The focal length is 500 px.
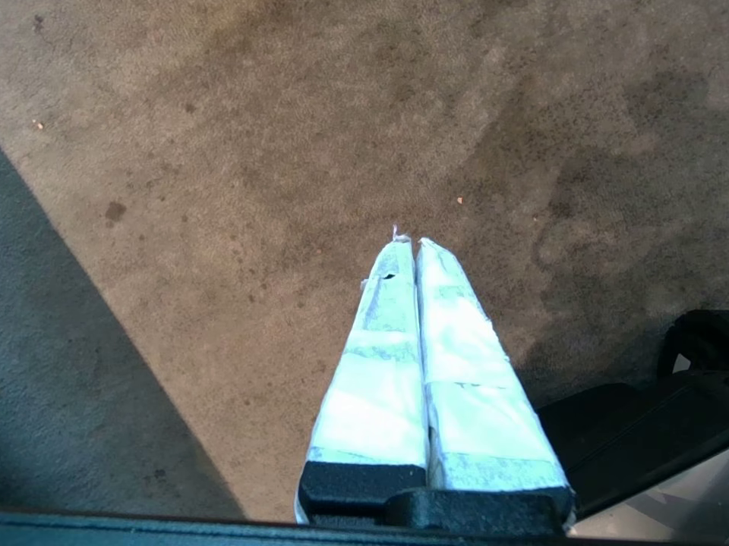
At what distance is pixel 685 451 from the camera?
0.303 metres

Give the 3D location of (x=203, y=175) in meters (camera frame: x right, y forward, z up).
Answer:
(-0.169, 0.516, 0.102)

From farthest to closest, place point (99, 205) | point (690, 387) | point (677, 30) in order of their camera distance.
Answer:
point (99, 205) → point (677, 30) → point (690, 387)

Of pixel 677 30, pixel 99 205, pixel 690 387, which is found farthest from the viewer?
pixel 99 205

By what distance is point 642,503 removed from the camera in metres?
0.310

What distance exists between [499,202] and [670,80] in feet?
0.646

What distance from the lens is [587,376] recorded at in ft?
1.828

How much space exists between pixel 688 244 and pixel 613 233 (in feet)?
0.265

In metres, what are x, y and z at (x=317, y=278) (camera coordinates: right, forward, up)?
(-0.053, 0.539, -0.007)

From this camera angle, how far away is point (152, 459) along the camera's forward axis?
60.9 centimetres

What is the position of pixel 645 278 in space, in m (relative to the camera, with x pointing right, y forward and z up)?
(0.302, 0.525, -0.006)

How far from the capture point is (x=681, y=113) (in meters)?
0.481

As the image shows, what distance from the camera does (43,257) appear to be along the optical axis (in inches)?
21.54

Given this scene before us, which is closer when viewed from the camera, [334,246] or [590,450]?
[590,450]

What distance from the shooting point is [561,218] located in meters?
0.512

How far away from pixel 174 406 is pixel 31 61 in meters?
0.400

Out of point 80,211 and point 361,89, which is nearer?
point 361,89

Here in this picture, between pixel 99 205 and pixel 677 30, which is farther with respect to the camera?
pixel 99 205

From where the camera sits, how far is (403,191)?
512 mm

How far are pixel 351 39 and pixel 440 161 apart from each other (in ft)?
0.480

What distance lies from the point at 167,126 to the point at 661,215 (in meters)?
0.519

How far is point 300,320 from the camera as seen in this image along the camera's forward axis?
0.552m

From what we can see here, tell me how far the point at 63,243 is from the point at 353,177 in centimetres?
33.0
